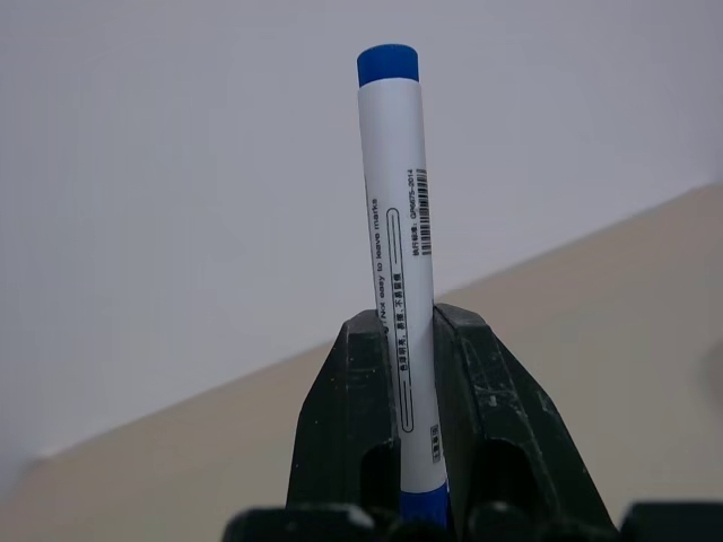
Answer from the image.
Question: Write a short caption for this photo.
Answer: A white and blue marker is held upright between the dark jaws of a gripper.

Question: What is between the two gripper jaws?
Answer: A white marker with blue ends

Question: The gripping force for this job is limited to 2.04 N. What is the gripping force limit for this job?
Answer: 2.04 N

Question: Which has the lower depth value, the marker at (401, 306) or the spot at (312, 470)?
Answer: the spot at (312, 470)

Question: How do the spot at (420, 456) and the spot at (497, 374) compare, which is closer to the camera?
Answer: the spot at (497, 374)

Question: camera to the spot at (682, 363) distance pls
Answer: 0.353 m

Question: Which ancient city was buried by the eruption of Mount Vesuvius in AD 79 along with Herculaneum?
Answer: Pompeii was buried by that eruption along with Herculaneum.

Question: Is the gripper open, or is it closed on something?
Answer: Closed on something

